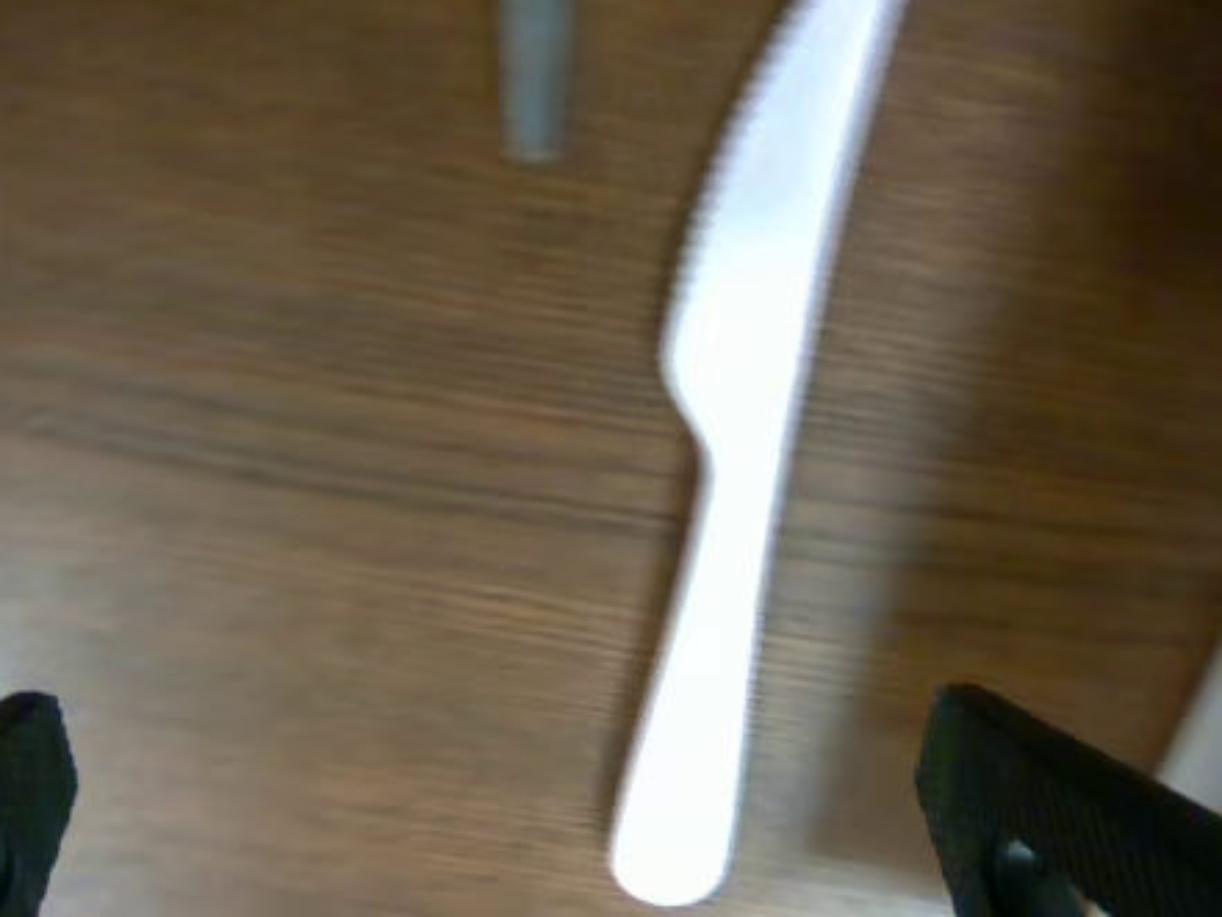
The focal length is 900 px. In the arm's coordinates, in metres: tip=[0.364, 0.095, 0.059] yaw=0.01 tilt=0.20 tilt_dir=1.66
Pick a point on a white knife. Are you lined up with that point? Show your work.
White knife: at (741, 322)
Where the gripper would land: (503, 510)
Gap right in the image ≈ 0.040 m
Gap up in the image ≈ 0.035 m
Image right, in the arm's axes = (cos(yaw), sin(yaw)) = (cos(0.01), sin(0.01)) = (1.000, 0.010)
Image up, in the arm's axes = (-sin(yaw), cos(yaw)) = (-0.010, 1.000)
Move = gap right × image right + gap up × image up = 0.040 × (1.000, 0.010) + 0.035 × (-0.010, 1.000) = (0.040, 0.035) m
Target = tip + move = (0.364, 0.095) + (0.040, 0.035) = (0.404, 0.130) m
Length of the move = √(0.040² + 0.035²) = 0.053 m
Lined up (within 0.02 m)? 0.053 ≥ 0.02, so no
